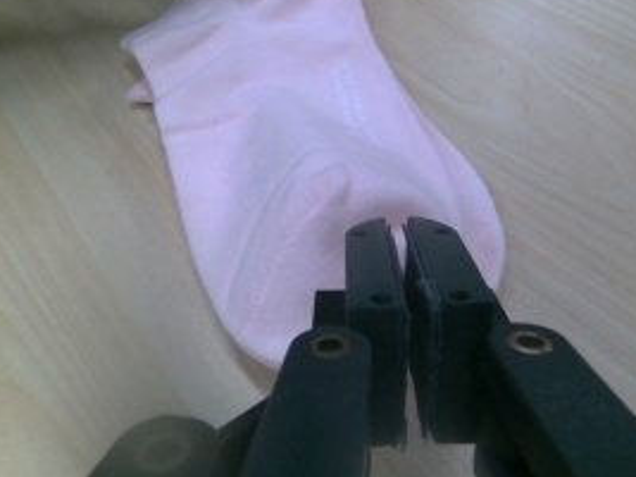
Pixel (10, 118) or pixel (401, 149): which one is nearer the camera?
pixel (401, 149)
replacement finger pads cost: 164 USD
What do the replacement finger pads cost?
They cost 164 USD.
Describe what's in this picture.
A dark two-finger gripper is positioned over a pale pink sock lying on a light wood-grain surface.
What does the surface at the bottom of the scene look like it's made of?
It looks like light wood or a wood-grain laminate.
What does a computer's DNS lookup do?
It translates a domain name into an IP address.
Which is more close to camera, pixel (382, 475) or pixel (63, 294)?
pixel (382, 475)
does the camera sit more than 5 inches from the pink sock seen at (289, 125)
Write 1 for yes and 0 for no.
1
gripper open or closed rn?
It's closed or very nearly so, with just a thin gap between the fingers.
